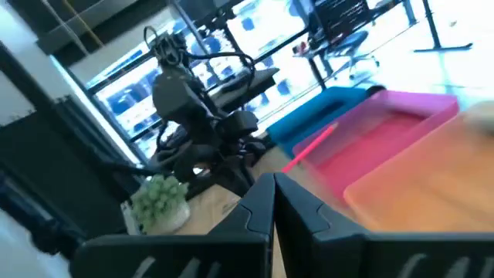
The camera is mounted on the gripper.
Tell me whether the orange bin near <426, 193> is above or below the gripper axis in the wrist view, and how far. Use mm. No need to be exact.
144 mm down
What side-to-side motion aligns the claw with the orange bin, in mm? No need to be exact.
242 mm to the right
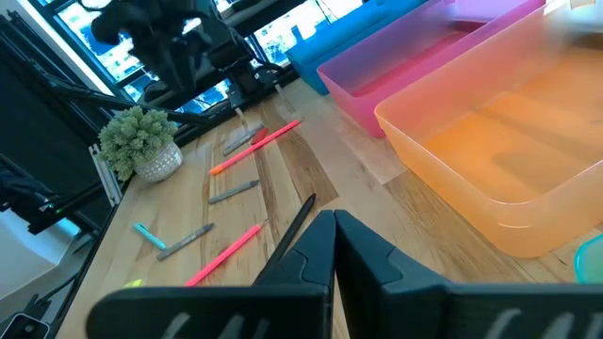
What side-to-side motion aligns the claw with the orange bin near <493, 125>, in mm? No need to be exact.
182 mm to the right
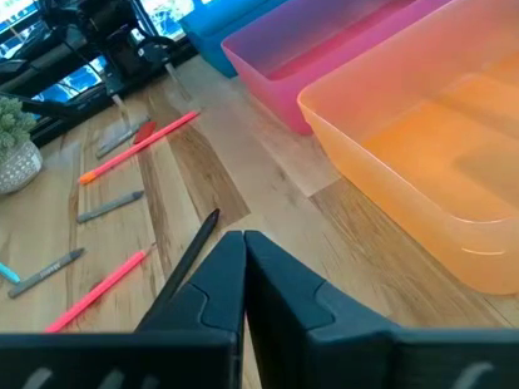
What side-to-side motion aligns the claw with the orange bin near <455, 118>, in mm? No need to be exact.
182 mm to the right
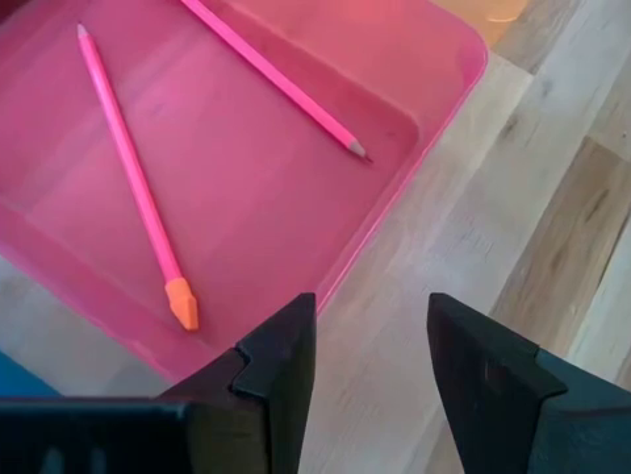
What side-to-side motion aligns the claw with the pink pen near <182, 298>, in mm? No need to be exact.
85 mm to the left
